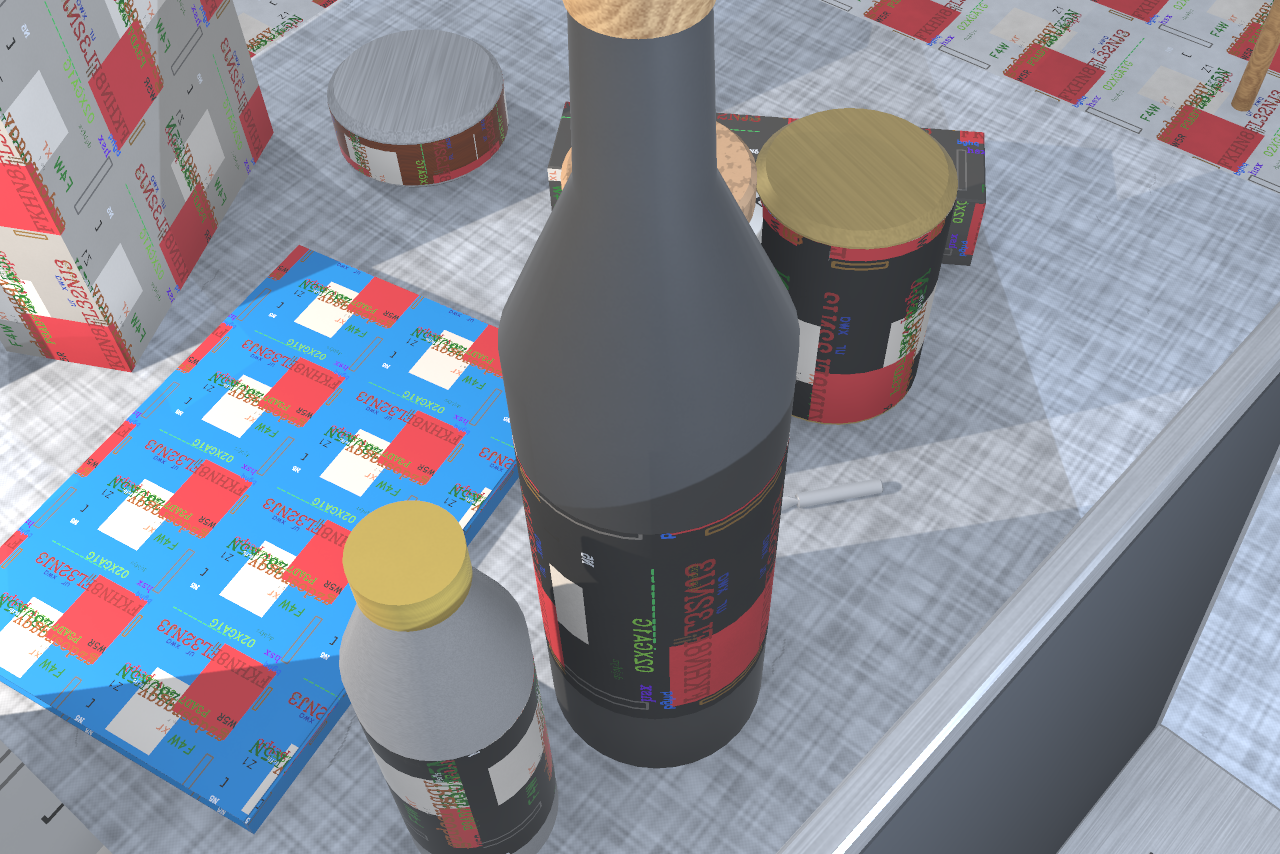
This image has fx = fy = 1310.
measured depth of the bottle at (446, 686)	34 cm
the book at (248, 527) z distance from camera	51 cm
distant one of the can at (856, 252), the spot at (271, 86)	the spot at (271, 86)
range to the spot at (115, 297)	55 cm
